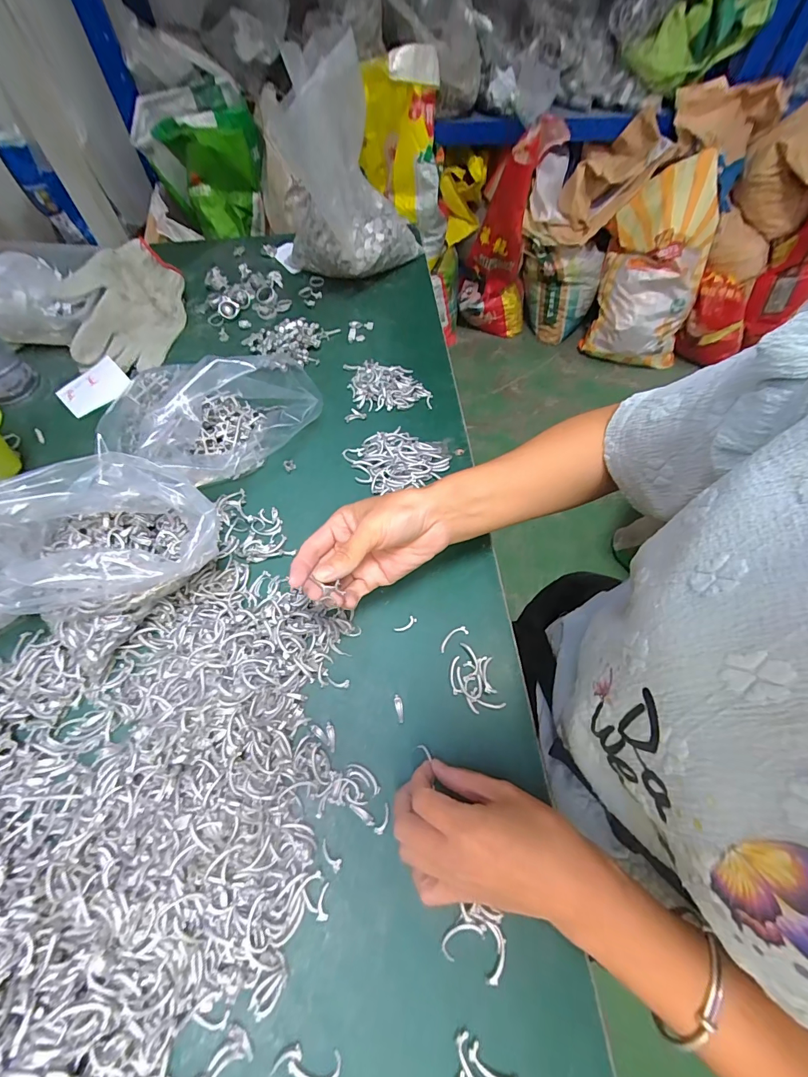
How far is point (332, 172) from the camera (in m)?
0.459
